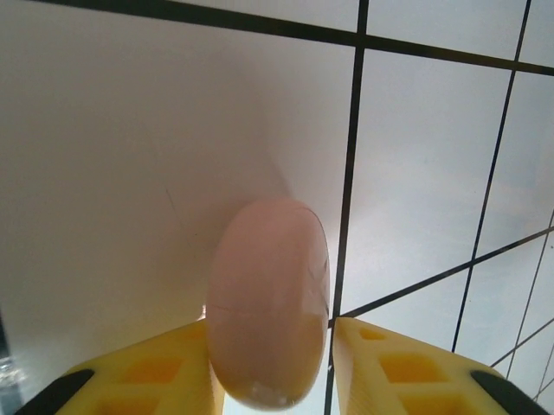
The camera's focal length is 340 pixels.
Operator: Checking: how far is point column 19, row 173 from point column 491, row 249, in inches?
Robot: 9 in
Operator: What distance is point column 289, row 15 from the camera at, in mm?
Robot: 89 mm
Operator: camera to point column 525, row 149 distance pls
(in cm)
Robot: 18 cm
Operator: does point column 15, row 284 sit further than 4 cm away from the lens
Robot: Yes
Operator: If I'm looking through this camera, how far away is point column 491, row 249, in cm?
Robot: 19 cm
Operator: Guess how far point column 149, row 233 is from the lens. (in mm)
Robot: 85 mm
